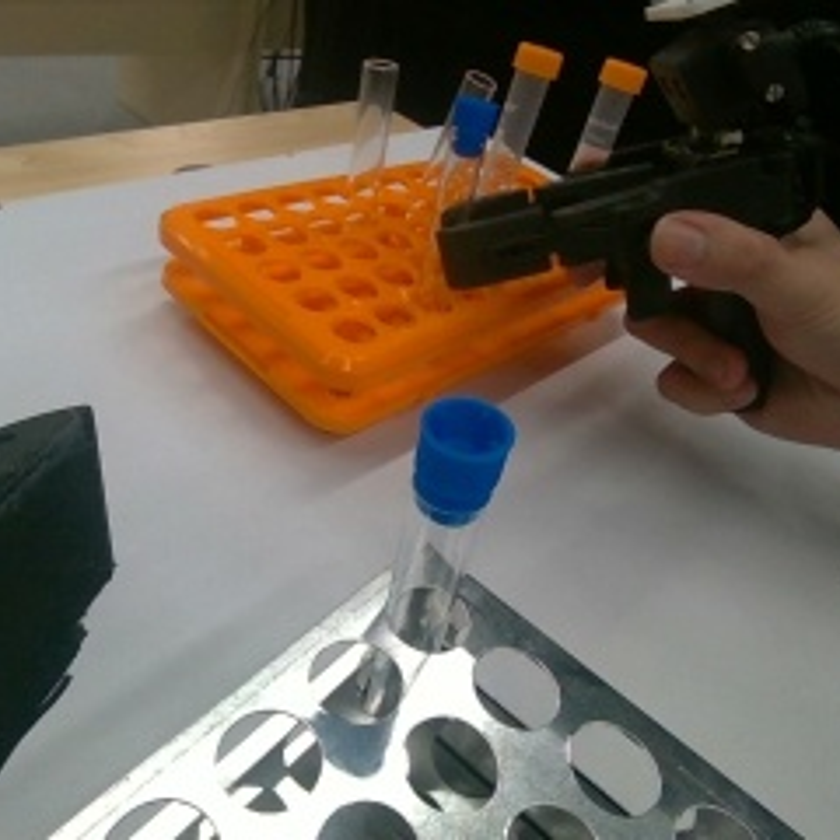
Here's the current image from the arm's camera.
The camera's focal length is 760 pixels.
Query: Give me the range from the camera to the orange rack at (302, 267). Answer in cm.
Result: roughly 31.4 centimeters
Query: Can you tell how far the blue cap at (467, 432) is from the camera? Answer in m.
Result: roughly 0.137 meters
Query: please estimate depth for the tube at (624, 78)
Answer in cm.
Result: roughly 36.5 centimeters
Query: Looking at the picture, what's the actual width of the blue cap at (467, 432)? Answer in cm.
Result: roughly 1.5 centimeters
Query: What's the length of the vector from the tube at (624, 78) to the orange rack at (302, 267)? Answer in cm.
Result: roughly 18.8 centimeters
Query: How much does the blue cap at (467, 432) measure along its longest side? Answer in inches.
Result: roughly 0.9 inches
